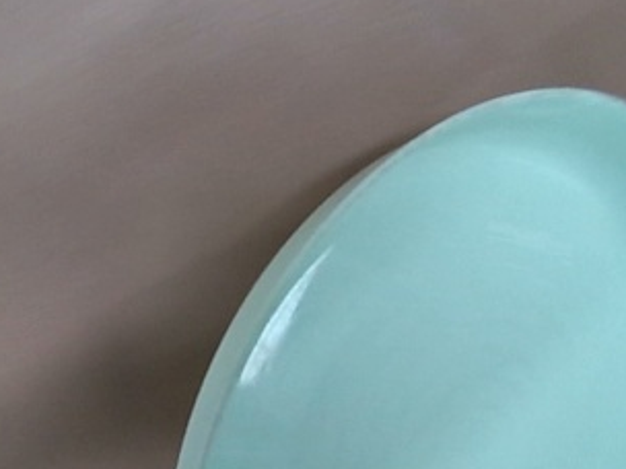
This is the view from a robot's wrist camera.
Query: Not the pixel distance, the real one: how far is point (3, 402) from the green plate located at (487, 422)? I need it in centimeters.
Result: 13.5 centimeters
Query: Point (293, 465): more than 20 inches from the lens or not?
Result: no
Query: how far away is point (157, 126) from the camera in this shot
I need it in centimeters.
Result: 21.1 centimeters
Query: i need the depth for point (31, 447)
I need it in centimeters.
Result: 22.7 centimeters
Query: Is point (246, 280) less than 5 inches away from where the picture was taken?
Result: no
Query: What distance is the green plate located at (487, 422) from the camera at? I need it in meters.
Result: 0.202 meters
